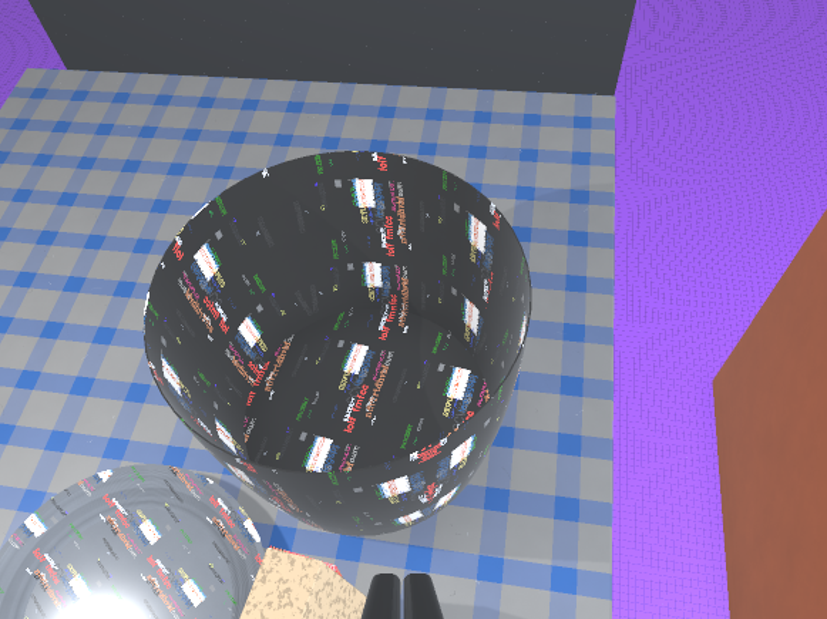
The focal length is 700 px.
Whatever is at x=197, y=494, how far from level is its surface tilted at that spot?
33°.

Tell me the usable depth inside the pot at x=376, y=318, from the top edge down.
0.184 m.

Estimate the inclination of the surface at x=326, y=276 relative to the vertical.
8°.

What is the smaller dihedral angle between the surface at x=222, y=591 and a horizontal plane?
0°.

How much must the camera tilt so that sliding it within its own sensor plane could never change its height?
34°.

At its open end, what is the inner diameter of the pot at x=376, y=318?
0.252 m.

